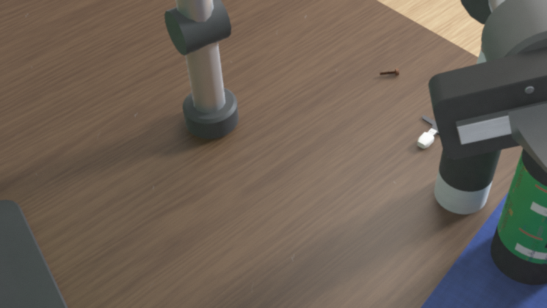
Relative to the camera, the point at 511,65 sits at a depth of 15.7 inches.
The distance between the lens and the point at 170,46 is 39.6 inches.
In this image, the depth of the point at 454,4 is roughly 92.7 inches.
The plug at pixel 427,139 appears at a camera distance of 33.2 inches.
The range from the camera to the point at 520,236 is 26.2 inches.
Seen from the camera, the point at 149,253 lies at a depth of 29.8 inches.
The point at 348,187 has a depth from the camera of 31.9 inches.
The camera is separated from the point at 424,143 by 33.1 inches.
